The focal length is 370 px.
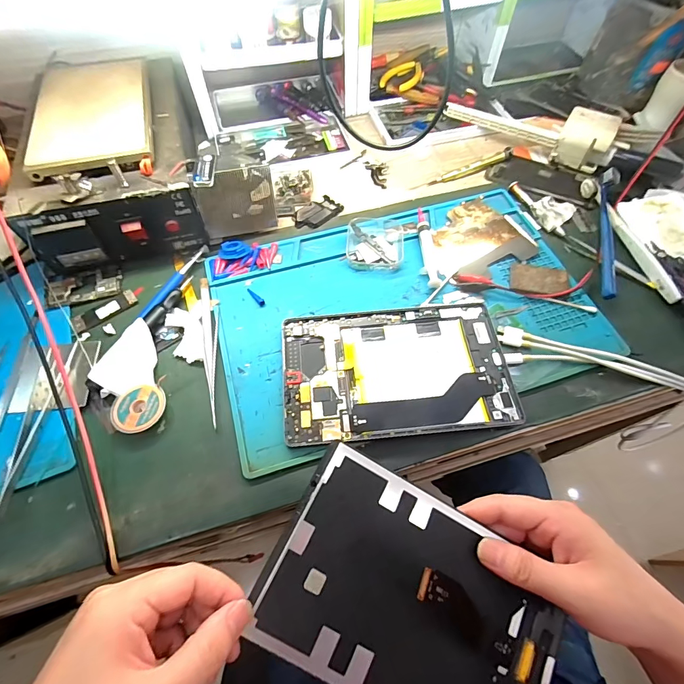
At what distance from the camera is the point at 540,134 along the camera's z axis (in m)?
0.49

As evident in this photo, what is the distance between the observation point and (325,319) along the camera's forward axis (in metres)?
0.38

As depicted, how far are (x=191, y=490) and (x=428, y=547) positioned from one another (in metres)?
0.19

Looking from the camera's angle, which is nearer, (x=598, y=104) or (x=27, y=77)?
(x=27, y=77)

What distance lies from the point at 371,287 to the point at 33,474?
13.62 inches

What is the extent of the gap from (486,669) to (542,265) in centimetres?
37.0

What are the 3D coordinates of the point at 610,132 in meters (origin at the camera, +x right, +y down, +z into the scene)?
(0.324, -0.252, 0.452)

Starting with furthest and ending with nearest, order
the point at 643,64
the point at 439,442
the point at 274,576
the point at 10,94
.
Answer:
the point at 643,64 > the point at 10,94 > the point at 439,442 > the point at 274,576

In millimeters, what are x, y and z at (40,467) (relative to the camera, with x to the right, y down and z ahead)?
(-251, 104, 312)

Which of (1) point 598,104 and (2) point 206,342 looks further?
(1) point 598,104

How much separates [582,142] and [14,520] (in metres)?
0.70

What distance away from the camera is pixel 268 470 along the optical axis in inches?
12.26

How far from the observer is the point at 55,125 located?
37.6 cm

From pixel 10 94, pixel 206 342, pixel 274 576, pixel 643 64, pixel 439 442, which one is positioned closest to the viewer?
pixel 274 576

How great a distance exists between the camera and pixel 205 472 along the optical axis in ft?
1.03

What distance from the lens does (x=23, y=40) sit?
0.44m

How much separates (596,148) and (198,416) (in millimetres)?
552

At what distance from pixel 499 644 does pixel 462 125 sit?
606mm

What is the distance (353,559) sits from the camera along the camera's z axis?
0.795ft

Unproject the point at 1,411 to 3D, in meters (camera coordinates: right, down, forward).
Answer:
(-0.303, 0.062, 0.334)

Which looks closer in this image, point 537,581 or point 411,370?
point 537,581

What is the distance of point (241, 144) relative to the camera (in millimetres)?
529

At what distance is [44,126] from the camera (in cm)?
37.2
